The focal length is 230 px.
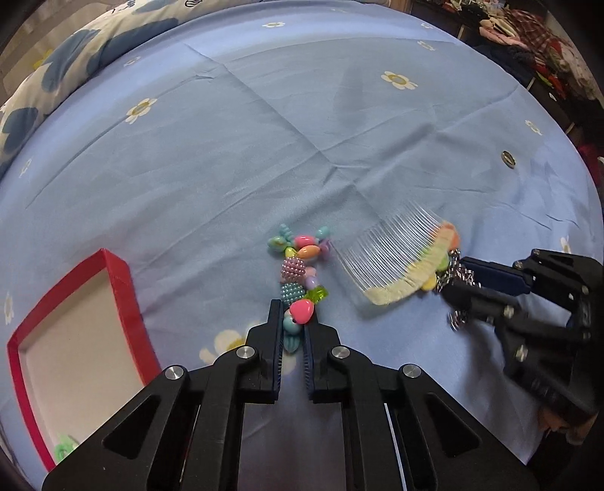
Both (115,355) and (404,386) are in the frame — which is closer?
(404,386)

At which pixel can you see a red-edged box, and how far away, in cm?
(121, 287), 11.2 cm

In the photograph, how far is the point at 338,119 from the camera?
180mm

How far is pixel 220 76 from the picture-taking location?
0.712 feet

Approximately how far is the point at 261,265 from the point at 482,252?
0.160 m

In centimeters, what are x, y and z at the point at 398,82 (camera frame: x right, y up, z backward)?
(13.6, 21.1, -21.6)

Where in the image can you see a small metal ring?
(509, 159)

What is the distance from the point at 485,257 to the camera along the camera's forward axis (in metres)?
0.129

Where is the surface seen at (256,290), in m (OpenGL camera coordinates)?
(-0.019, -0.023, -0.128)

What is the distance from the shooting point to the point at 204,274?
0.436 ft

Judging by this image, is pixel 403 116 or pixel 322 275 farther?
pixel 403 116

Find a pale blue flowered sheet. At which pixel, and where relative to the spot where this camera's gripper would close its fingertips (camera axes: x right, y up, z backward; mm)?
(189, 170), offset (-80, 96, -32)

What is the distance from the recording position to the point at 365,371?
2.67 inches

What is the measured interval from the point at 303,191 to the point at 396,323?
10.1cm

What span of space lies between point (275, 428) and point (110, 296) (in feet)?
0.454

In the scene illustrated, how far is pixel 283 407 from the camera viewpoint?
102 mm

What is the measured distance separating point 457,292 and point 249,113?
217 millimetres

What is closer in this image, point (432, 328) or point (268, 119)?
point (432, 328)

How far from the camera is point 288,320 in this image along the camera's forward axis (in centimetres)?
10.7

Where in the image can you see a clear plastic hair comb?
(393, 249)

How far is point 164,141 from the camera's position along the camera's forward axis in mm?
178
